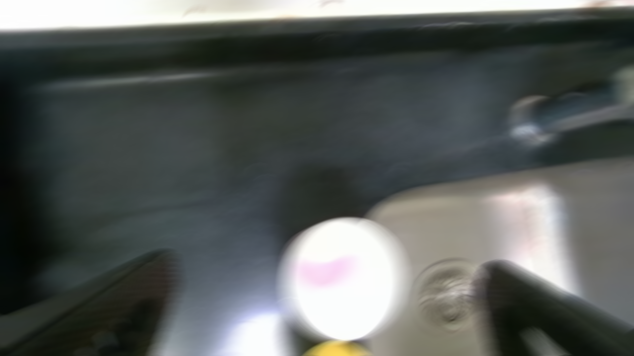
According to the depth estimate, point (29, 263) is 243 mm from the camera.
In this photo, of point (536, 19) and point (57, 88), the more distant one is point (536, 19).
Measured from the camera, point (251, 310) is 273 mm away.
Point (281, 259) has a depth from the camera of 285 mm.
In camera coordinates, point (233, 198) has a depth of 283 mm.
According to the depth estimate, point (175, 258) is 266 mm from the camera.
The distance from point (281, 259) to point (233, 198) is 69 mm.
